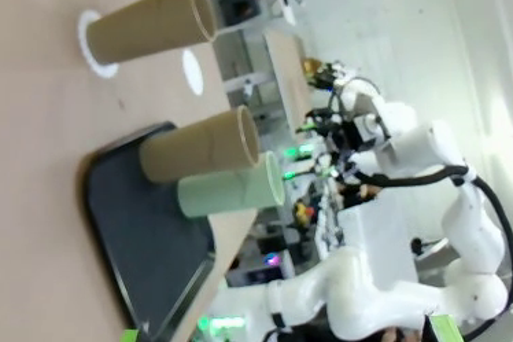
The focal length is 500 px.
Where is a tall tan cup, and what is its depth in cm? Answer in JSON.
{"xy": [176, 18], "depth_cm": 59.0}
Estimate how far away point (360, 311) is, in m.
1.04
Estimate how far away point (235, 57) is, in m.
4.74
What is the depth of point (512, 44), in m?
3.58
